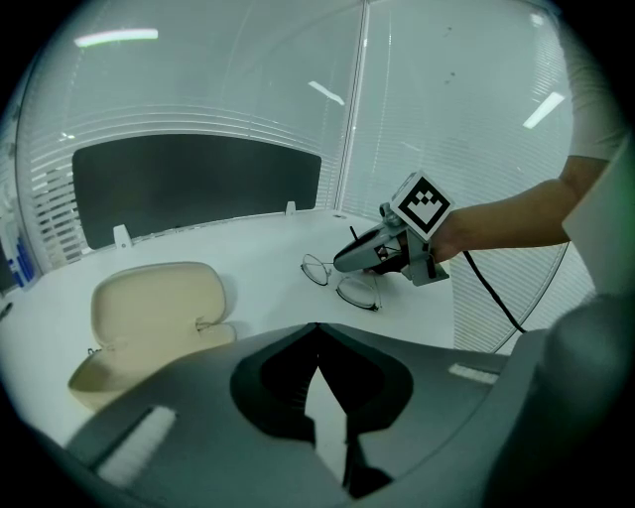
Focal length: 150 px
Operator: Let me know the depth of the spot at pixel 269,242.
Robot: 34.5 centimetres
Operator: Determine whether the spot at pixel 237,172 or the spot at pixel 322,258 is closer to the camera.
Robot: the spot at pixel 322,258
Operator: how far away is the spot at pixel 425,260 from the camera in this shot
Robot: 17.6 centimetres
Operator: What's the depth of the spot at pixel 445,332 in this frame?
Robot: 16.0 centimetres
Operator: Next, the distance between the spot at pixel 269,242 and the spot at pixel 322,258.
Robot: 13.5 centimetres
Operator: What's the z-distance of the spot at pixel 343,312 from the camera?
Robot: 19.1 centimetres
